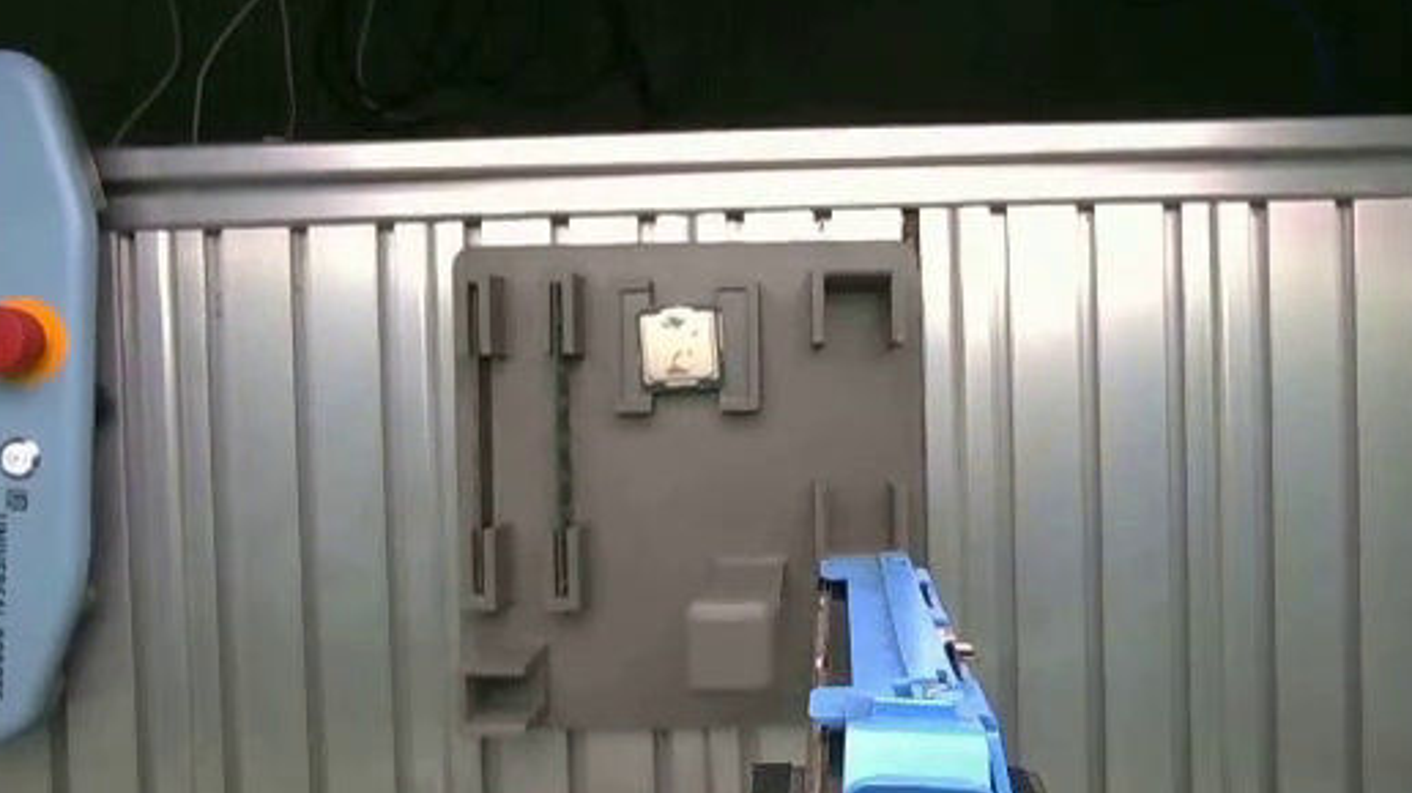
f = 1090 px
If you nudge a selection box from the chip at pixel <674, 351> to the teach pendant at pixel <12, 414> on this image using arrow keys, do you press left or right? Format: JSON -> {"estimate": "left"}
Working up from the photo's lower edge, would the disk at pixel <907, 747> be met later than the chip at pixel <674, 351>? Format: JSON -> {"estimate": "no"}
If the image were rotated a full 360 degrees, which side would the teach pendant at pixel <12, 414> be on, left or right? Format: JSON -> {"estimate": "left"}
